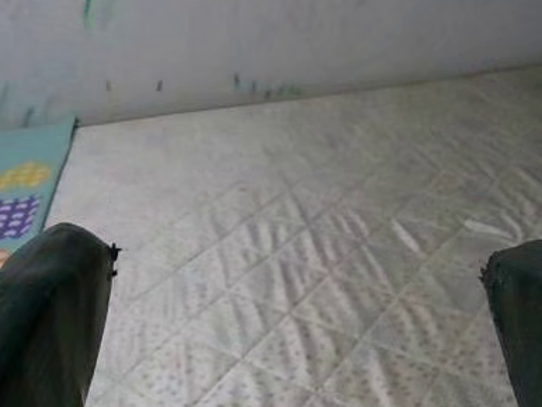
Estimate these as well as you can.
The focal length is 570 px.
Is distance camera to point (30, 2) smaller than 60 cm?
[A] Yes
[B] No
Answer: [B] No
